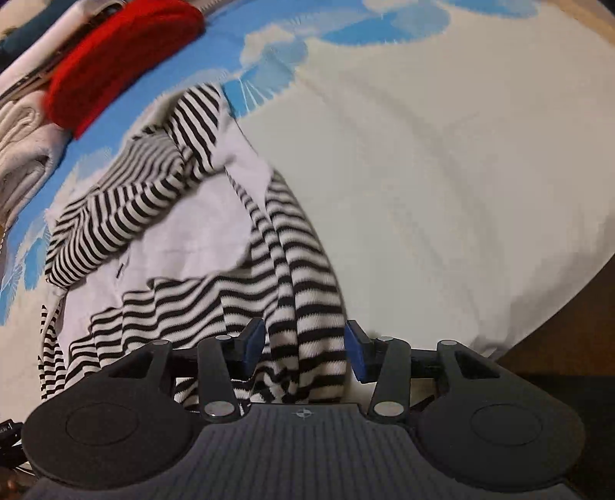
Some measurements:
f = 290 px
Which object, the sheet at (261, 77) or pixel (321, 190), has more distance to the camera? The sheet at (261, 77)
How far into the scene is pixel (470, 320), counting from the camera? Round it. About 0.19 m
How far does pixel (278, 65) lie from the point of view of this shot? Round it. About 0.40 m
